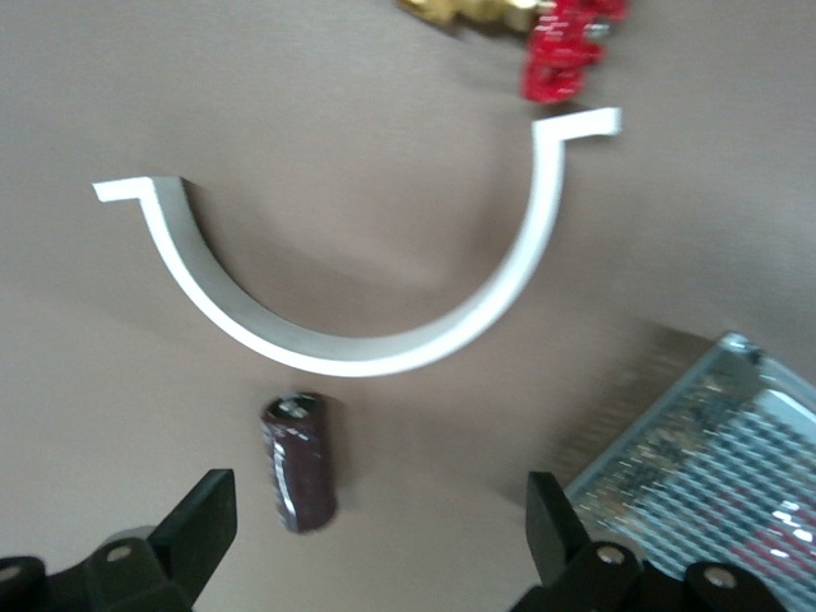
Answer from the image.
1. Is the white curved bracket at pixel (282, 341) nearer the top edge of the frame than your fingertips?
yes
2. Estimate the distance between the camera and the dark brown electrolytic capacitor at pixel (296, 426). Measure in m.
0.224
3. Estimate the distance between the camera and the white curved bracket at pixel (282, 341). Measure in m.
0.214
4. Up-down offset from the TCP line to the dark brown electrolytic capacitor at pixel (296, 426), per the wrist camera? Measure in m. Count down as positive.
-0.005
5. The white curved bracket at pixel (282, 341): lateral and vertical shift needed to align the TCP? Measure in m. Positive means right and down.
[-0.046, -0.045]
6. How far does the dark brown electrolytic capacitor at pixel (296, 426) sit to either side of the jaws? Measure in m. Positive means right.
-0.042
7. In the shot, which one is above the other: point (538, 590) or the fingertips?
the fingertips
